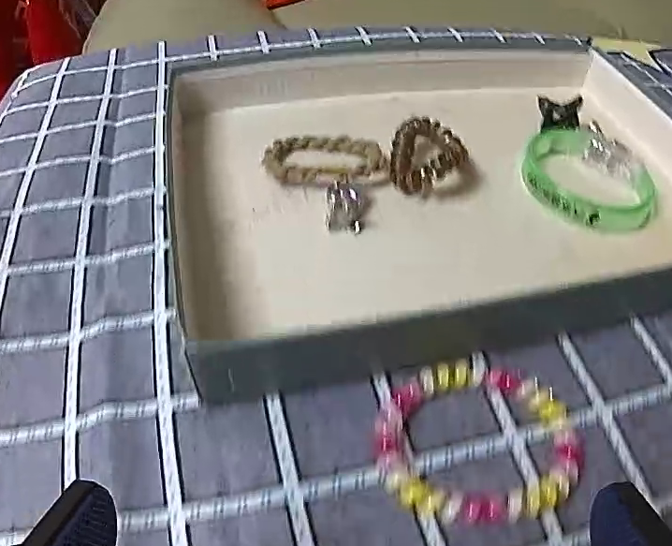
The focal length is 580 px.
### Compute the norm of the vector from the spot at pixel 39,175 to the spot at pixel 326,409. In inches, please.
8.5in

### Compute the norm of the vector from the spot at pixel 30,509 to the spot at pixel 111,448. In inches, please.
1.5in

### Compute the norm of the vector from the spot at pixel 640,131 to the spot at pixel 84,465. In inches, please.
14.3in

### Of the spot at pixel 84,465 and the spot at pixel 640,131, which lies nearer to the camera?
the spot at pixel 84,465

